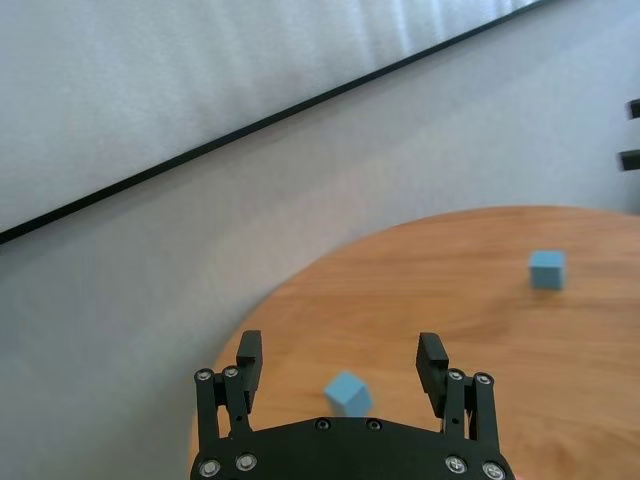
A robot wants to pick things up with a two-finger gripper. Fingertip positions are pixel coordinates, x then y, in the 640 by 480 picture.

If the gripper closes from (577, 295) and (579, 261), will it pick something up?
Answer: No

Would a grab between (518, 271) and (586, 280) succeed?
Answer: Yes

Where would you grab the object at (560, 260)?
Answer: [[522, 274], [578, 277]]

